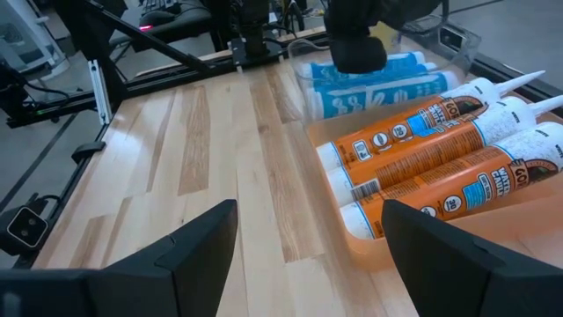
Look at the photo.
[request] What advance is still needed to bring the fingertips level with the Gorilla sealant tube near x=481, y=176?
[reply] About 13.5 centimeters.
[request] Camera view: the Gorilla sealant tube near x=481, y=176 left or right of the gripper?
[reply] Right.
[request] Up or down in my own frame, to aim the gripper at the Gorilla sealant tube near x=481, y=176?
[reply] Down.
